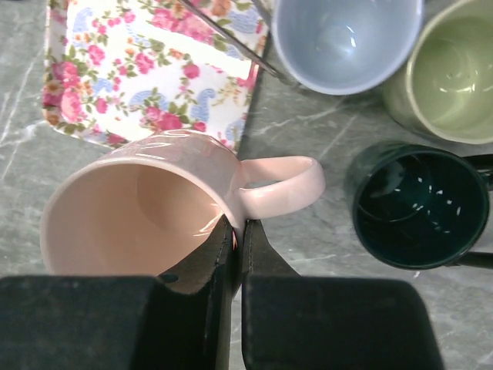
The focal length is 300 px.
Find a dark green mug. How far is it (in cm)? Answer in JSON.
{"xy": [420, 204], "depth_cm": 27.4}
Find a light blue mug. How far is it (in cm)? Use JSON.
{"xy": [343, 38], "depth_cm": 25.4}
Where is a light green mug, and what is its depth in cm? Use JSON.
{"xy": [454, 73], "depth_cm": 25.7}
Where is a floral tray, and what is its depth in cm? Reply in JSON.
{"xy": [146, 69], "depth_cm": 29.9}
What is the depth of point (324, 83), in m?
0.195
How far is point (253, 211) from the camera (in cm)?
12.9
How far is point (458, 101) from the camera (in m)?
0.261
